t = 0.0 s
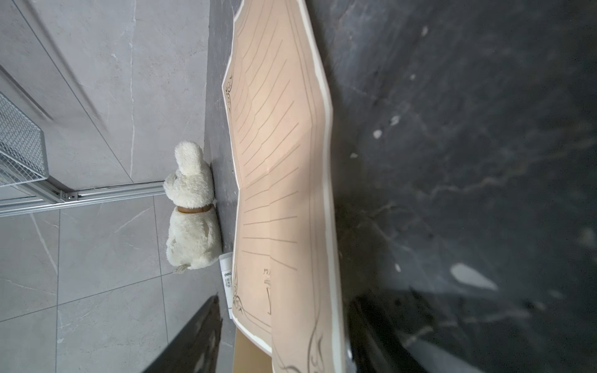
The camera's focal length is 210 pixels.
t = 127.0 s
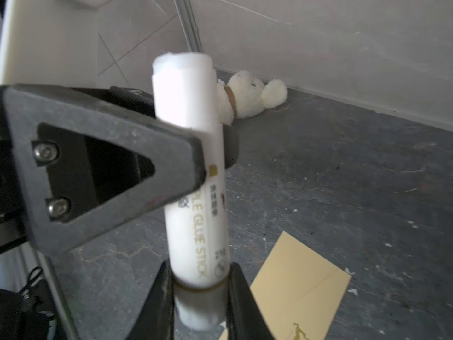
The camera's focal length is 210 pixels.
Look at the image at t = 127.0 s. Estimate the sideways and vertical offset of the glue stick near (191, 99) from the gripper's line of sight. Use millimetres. left: 3, up: 70
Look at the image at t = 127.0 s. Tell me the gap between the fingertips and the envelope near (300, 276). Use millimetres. 320
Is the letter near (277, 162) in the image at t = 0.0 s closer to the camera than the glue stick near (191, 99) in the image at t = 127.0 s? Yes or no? No.
